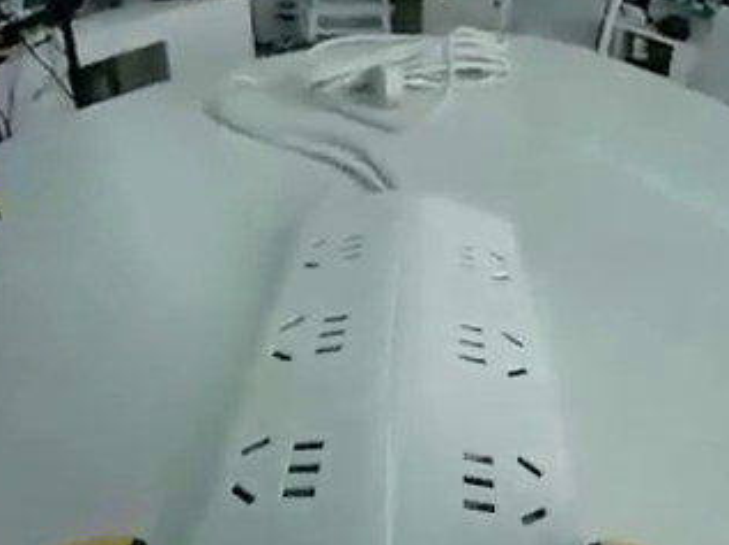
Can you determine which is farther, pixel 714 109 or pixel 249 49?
pixel 249 49

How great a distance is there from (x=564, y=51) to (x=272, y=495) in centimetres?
86.0

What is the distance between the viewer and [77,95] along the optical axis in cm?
153.5

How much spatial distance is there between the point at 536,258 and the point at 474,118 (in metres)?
0.204

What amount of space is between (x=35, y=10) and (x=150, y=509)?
5.290ft

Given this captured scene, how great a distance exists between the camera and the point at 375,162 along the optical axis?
0.307 metres

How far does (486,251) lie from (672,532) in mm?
141

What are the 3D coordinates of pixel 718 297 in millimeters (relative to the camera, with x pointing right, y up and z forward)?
(182, -6, 203)

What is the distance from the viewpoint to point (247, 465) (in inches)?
4.72

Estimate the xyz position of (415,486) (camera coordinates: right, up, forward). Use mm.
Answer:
(12, -50, 107)

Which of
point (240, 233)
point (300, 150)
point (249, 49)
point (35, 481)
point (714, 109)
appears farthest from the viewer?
point (249, 49)

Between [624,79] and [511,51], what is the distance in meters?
0.176

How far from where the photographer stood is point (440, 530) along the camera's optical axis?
3.83 inches

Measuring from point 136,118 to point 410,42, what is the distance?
0.278m

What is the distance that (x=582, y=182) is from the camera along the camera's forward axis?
0.295m

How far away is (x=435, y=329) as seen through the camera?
0.523 ft

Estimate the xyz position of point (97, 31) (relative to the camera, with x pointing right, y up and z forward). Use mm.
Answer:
(-1034, 998, 1551)

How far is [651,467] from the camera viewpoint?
0.129m

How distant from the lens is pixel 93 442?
13.8cm

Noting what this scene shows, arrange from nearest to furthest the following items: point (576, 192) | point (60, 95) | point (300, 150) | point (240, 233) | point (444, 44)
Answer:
point (240, 233) < point (576, 192) < point (300, 150) < point (444, 44) < point (60, 95)

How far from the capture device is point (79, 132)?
1.398 ft

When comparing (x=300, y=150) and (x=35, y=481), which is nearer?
(x=35, y=481)

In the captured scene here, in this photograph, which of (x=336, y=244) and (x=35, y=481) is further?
(x=336, y=244)
